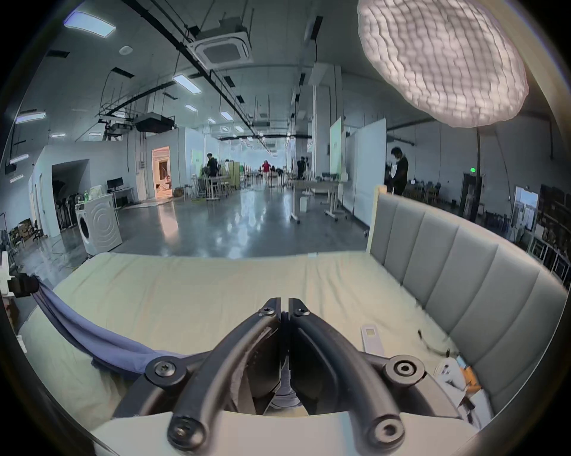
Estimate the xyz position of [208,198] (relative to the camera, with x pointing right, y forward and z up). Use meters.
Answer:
(-2.616, 5.274, 1.004)

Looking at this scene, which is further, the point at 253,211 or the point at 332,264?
the point at 253,211

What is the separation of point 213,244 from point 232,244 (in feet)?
0.892

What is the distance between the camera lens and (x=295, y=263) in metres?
0.831

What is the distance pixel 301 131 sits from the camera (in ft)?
19.437

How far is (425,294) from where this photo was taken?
1.459 ft

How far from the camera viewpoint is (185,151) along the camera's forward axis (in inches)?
213.79

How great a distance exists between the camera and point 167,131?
5.099m

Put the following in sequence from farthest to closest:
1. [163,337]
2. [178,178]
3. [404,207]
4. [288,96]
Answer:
[178,178] > [288,96] > [404,207] > [163,337]

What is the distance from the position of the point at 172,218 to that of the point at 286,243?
9.455 ft

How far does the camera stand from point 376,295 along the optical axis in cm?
56.4

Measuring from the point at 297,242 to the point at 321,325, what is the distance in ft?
7.031

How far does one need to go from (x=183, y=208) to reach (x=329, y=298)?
16.086 feet

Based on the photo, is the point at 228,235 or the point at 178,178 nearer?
the point at 228,235

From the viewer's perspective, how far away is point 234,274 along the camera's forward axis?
734mm

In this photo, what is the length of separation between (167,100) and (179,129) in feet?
5.057

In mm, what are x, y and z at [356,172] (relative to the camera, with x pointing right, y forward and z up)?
(1417, 3081, 1120)

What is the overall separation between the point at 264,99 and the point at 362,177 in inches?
209.45

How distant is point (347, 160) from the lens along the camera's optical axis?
355.7cm

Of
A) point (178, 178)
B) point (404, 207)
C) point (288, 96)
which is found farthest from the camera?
point (178, 178)

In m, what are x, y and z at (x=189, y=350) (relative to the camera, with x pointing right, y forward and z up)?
(-0.272, 0.344, -0.348)

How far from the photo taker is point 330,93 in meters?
4.362

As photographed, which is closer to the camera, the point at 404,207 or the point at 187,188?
the point at 404,207
